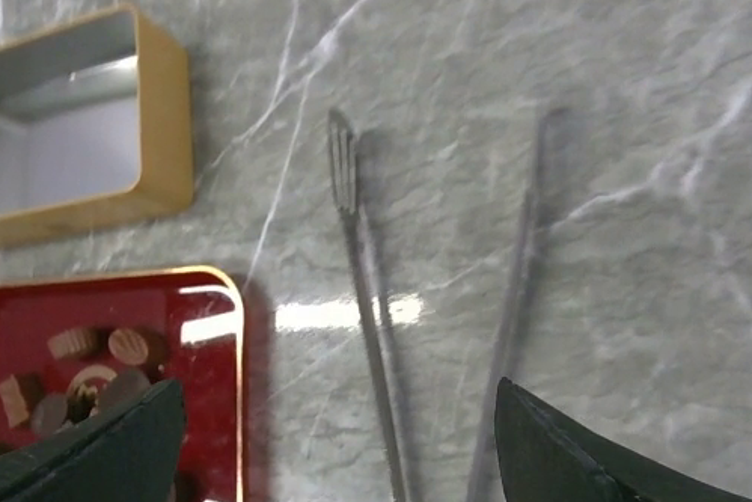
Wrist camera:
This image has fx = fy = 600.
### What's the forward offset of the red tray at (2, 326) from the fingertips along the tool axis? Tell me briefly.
The red tray is 185 mm ahead.

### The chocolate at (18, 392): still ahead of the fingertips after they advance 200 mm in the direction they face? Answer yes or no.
No

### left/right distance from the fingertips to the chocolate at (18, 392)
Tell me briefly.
222 mm to the left, more or less.

